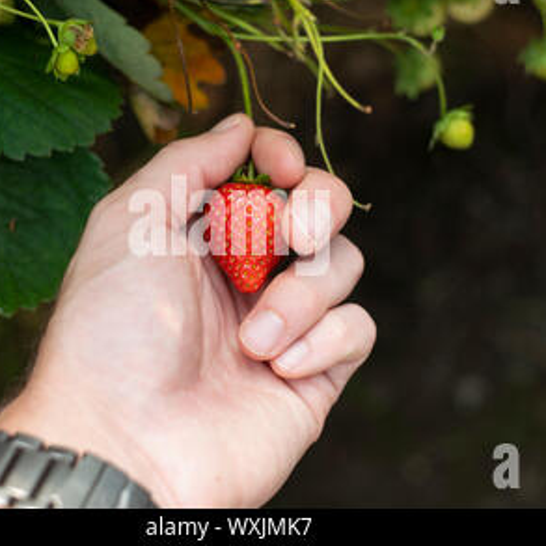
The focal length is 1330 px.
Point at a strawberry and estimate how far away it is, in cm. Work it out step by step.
Pixel: (246, 232)
Endpoints: (243, 177), (248, 291)
Apparent span = sqrt((248 - 243)^2 + (291 - 177)^2) = 114 px
Real span ≈ 3.6 cm
Distance = focal length * real span / apparent span = 1330 * 3.6 / 114 = 42.0 cm
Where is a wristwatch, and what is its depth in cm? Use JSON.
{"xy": [40, 477], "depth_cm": 38.3}
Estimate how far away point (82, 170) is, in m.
0.411
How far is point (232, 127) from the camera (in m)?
0.428
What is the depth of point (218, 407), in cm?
43.3
